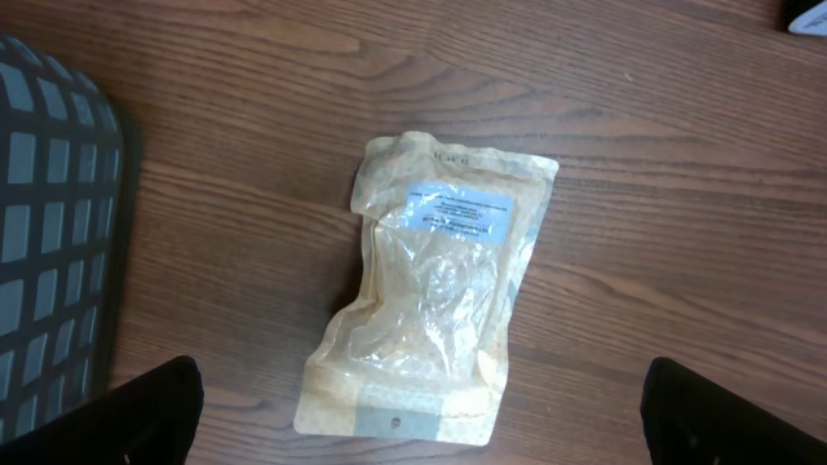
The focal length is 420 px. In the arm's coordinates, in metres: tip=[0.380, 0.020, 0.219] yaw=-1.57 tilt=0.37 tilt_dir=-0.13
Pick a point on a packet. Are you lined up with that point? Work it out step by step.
Packet: at (406, 368)
Where the gripper would land: (400, 257)
Error right in the picture ≈ 0.005 m
Error up in the picture ≈ -0.078 m
Picture right, in the arm's axes = (cos(yaw), sin(yaw)) = (cos(-1.57), sin(-1.57)) = (0.001, -1.000)
Picture up, in the arm's axes = (-sin(yaw), cos(yaw)) = (1.000, 0.001)
Move = error right · picture right + error up · picture up = 0.005 · (0.001, -1.000) + (-0.078) · (1.000, 0.001) = (-0.078, -0.005) m
Target = tip + move = (0.380, 0.020) + (-0.078, -0.005) = (0.302, 0.015) m
Length of the move = √((-0.078)² + (-0.005)²) = 0.078 m
Lined up (within 0.02 m)? 0.078 ≥ 0.02, so no
